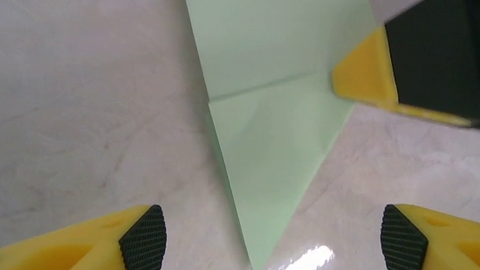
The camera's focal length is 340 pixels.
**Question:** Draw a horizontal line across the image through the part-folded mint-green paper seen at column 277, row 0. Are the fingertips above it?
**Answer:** No.

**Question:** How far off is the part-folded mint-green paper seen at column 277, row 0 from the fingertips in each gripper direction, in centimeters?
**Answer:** Right by 0.5 centimeters, then up by 2.8 centimeters, then forward by 16.3 centimeters.

